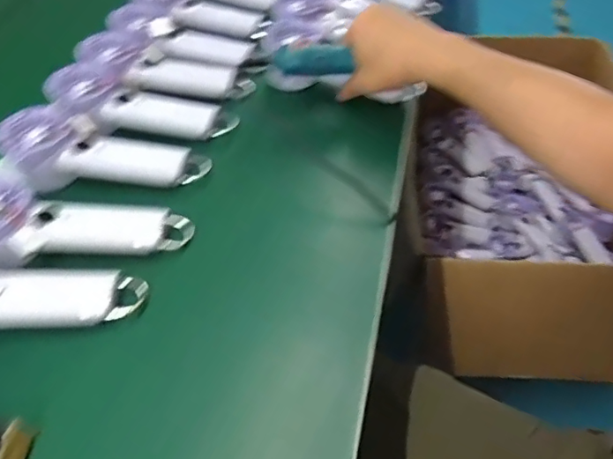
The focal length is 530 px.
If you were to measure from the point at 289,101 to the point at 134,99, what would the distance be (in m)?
0.178

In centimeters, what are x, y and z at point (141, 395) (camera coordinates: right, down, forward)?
(-15.9, 16.0, 55.7)

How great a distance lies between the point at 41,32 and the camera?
1346 mm

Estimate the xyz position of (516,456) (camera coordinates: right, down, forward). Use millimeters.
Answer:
(212, 227, 538)

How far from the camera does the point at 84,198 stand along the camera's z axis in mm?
575

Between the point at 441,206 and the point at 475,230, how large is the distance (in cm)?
10.5

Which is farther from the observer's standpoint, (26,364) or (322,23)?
(322,23)

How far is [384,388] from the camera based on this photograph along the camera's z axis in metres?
0.562

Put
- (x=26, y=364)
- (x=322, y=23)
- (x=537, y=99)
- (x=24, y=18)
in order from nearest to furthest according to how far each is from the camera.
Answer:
(x=537, y=99) < (x=26, y=364) < (x=322, y=23) < (x=24, y=18)

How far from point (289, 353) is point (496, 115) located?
0.345 metres

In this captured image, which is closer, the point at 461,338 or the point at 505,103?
the point at 505,103

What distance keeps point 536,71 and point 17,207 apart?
0.496 metres

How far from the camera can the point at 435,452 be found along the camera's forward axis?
1.807 ft

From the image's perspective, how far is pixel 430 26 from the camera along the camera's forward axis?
0.514 meters

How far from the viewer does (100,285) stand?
1.540 ft

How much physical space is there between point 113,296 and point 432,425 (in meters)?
0.338

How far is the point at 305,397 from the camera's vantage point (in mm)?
608

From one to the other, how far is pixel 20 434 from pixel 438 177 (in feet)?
3.334

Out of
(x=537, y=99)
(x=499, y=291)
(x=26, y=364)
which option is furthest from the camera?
(x=499, y=291)

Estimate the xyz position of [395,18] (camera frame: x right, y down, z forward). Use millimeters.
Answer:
(90, -212, 507)

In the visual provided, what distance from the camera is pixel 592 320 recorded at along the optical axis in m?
0.833

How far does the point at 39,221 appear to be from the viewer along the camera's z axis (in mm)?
499

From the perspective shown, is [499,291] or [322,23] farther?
[499,291]
